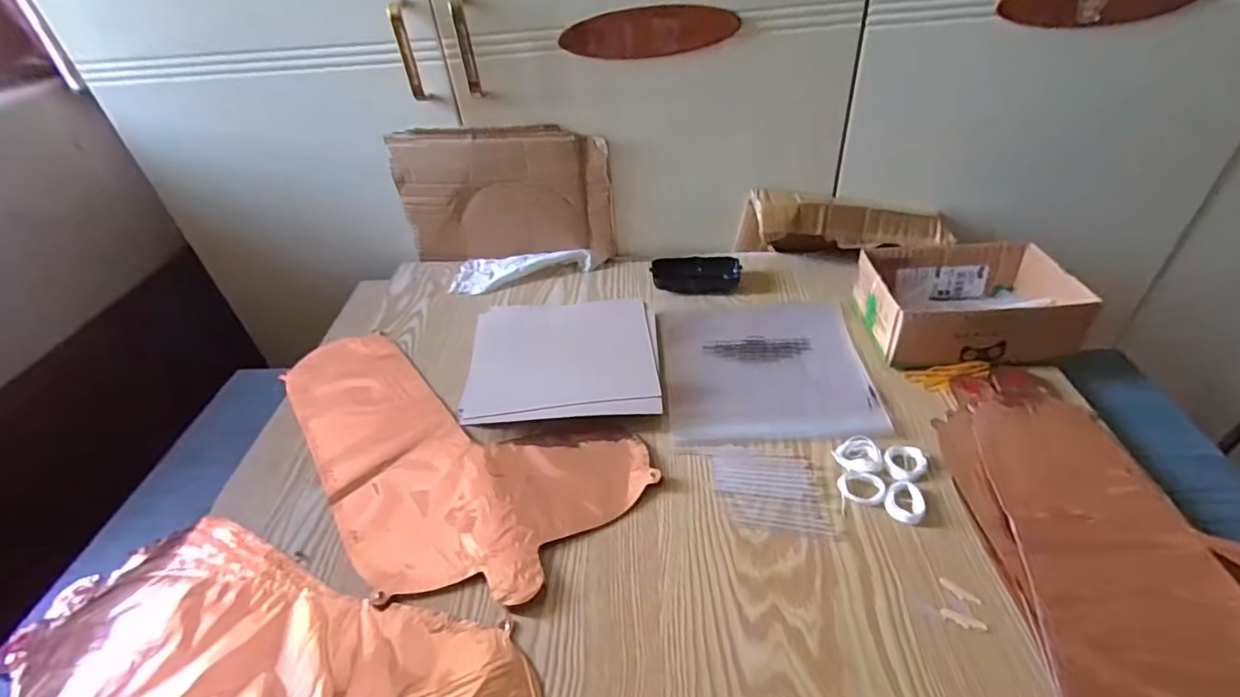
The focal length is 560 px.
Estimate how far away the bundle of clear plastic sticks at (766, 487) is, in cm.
47.0
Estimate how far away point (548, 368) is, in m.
0.59
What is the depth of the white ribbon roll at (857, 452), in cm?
48.8
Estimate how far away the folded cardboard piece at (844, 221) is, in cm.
71.4
